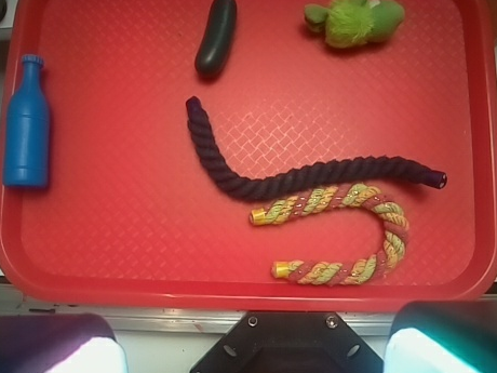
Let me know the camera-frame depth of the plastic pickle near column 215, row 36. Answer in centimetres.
~28.6 centimetres.
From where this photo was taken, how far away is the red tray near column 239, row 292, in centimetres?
~27.5 centimetres.
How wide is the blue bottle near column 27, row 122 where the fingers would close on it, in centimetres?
~3.2 centimetres.
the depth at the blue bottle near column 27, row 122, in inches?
~10.8 inches.
